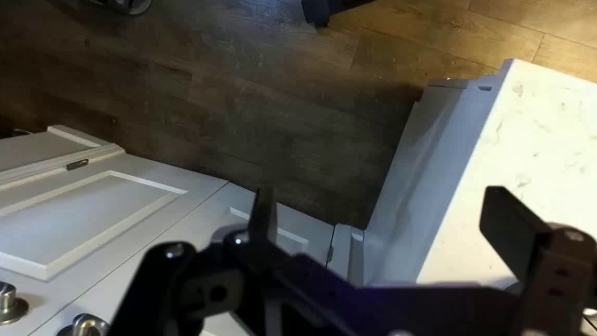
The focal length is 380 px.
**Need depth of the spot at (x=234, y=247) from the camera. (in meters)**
0.11 metres

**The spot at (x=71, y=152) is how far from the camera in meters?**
1.47 metres

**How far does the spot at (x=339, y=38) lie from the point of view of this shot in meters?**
1.35 metres

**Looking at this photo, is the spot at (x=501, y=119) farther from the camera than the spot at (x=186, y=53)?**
No

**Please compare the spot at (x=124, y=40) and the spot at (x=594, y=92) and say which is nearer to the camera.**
The spot at (x=594, y=92)

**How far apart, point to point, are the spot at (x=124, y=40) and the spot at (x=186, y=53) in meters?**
0.26 metres

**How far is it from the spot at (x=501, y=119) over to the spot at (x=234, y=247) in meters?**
0.48 metres

